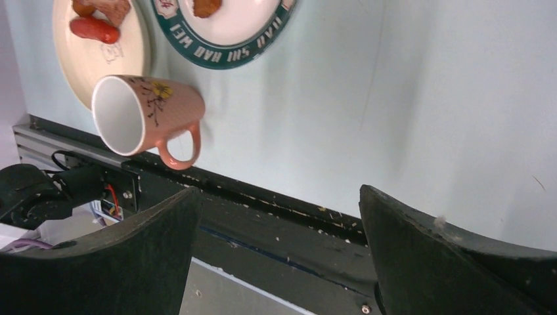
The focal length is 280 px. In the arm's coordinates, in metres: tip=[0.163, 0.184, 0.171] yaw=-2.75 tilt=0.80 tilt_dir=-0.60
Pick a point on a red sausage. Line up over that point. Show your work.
Red sausage: pixel (89, 27)
Spot straight below the gripper: (357, 142)
Offset right in the image ≈ -0.362 m
Offset up in the image ≈ 0.133 m
Image right, in the arm's axes = (cos(yaw), sin(yaw)) = (cos(-2.75), sin(-2.75)) = (-0.924, -0.382)
Image up, in the arm's axes = (-sin(yaw), cos(yaw)) = (0.382, -0.924)
Move = offset right × image right + offset up × image up = -0.362 × (-0.924, -0.382) + 0.133 × (0.382, -0.924) = (0.385, 0.015) m
New position = tip + move = (0.163, 0.184) + (0.385, 0.015) = (0.548, 0.199) m
Length of the move = √(0.385² + 0.015²) = 0.385 m
Lined up to begin with (within 0.02 m)? 0.385 ≥ 0.02, so no
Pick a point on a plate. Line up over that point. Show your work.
Plate: pixel (221, 41)
Spot straight below the gripper: (357, 142)
Offset right in the image ≈ -0.155 m
Offset up in the image ≈ 0.104 m
Image right, in the arm's axes = (cos(yaw), sin(yaw)) = (cos(-2.75), sin(-2.75)) = (-0.924, -0.382)
Image up, in the arm's axes = (-sin(yaw), cos(yaw)) = (0.382, -0.924)
Move = offset right × image right + offset up × image up = -0.155 × (-0.924, -0.382) + 0.104 × (0.382, -0.924) = (0.183, -0.037) m
New position = tip + move = (0.163, 0.184) + (0.183, -0.037) = (0.346, 0.147) m
Length of the move = √(0.183² + (-0.037)²) = 0.187 m
Lined up to begin with (within 0.02 m)? 0.187 ≥ 0.02, so no
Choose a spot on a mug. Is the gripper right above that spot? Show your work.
Mug: pixel (146, 108)
Spot straight below the gripper: (357, 142)
Offset right in the image ≈ -0.178 m
Offset up in the image ≈ 0.033 m
Image right, in the arm's axes = (cos(yaw), sin(yaw)) = (cos(-2.75), sin(-2.75)) = (-0.924, -0.382)
Image up, in the arm's axes = (-sin(yaw), cos(yaw)) = (0.382, -0.924)
Move = offset right × image right + offset up × image up = -0.178 × (-0.924, -0.382) + 0.033 × (0.382, -0.924) = (0.177, 0.038) m
New position = tip + move = (0.163, 0.184) + (0.177, 0.038) = (0.340, 0.222) m
Length of the move = √(0.177² + 0.038²) = 0.181 m
Lined up (within 0.02 m)? 0.181 ≥ 0.02, so no
